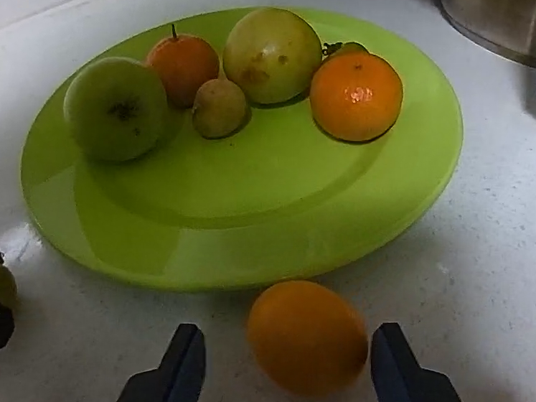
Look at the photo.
Between the orange fruit seen at 307,337 and the green fruit seen at 115,108, the one closer to the camera is the orange fruit.
The span of the orange fruit seen at 307,337 from edge to edge is 1.3 inches.
